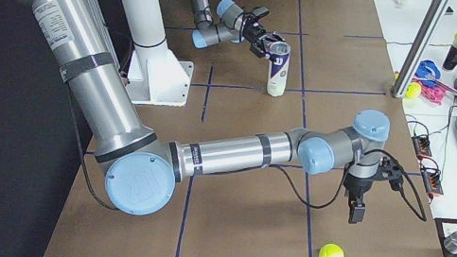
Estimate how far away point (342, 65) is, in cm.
156.4
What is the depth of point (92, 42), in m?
0.572
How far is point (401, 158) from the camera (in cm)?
126.0
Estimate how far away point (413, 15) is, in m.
1.972
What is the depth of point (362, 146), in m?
0.730
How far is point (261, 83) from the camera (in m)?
1.486
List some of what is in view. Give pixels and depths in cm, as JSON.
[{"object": "yellow tennis ball", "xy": [331, 255], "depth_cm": 98.6}, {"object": "orange black circuit board", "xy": [421, 143], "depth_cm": 138.0}, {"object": "spare tennis ball on desk", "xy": [413, 90], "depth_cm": 154.5}]
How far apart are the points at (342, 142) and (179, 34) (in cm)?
125.1
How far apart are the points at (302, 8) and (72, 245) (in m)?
1.570
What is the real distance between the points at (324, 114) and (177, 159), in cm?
80.5
